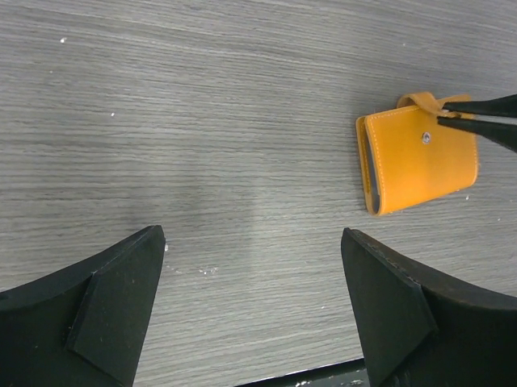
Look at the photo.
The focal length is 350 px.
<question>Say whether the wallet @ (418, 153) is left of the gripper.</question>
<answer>nope</answer>
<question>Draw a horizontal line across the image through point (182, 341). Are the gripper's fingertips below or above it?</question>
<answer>In the image, the gripper's fingertips are above point (182, 341).</answer>
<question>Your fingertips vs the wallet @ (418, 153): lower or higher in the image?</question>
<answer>The fingertips are lower in the image.</answer>
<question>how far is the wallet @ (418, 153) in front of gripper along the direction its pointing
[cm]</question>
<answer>10.8 centimeters or so.</answer>
